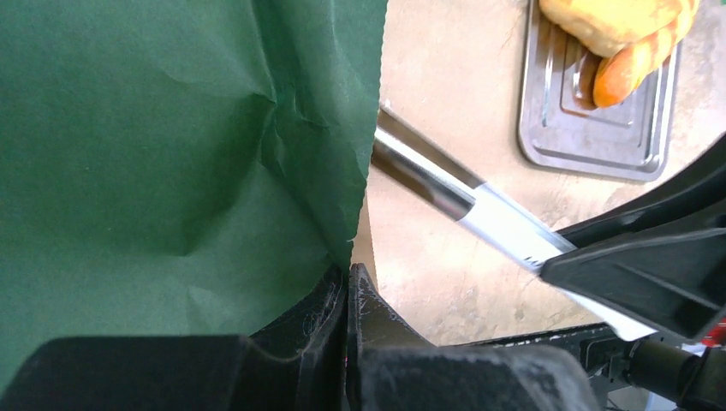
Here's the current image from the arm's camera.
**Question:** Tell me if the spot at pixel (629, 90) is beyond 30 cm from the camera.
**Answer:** Yep.

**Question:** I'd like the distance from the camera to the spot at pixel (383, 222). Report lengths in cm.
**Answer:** About 33.2 cm.

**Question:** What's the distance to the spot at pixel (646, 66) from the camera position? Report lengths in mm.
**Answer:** About 406 mm.

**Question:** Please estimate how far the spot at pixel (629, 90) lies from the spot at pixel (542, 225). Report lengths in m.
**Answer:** About 0.324 m.

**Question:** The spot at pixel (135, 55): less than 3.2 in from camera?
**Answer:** Nope.

